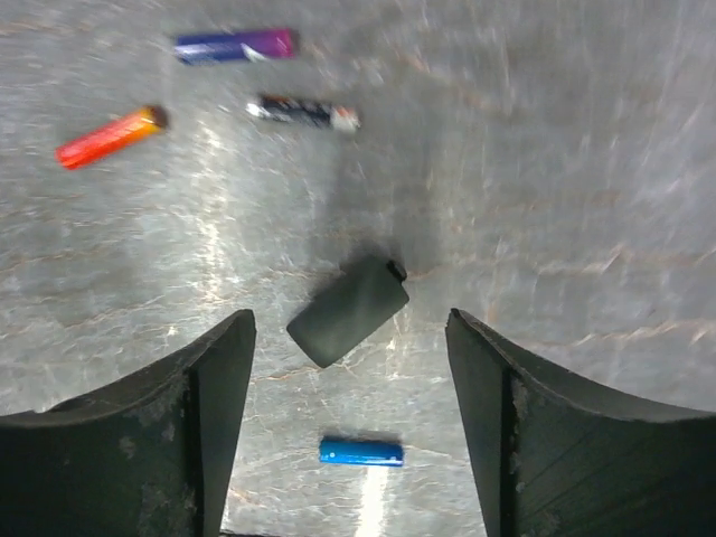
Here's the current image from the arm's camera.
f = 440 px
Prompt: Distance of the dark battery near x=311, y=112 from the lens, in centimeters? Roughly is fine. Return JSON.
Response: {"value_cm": 17}

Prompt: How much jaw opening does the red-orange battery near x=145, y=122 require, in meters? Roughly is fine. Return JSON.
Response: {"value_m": 0.01}

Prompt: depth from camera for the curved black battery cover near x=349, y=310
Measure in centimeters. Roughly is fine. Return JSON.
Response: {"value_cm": 19}

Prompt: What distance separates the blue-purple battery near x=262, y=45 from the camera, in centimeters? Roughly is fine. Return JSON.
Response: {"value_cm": 16}

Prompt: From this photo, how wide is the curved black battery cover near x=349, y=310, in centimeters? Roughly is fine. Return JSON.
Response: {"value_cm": 3}

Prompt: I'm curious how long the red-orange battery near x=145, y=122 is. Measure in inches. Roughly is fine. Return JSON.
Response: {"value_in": 2}

